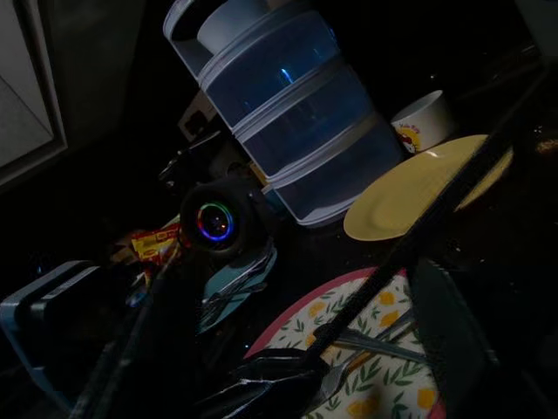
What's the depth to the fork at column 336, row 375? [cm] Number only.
26.6
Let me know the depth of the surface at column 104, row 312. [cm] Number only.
17.6
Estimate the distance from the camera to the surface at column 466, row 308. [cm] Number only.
7.3
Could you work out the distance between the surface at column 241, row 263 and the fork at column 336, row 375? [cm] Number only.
44.0
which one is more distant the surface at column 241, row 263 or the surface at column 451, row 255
surface at column 241, row 263
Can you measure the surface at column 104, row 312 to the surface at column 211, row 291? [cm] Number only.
49.6
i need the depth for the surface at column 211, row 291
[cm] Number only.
65.8
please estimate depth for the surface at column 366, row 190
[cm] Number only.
55.2
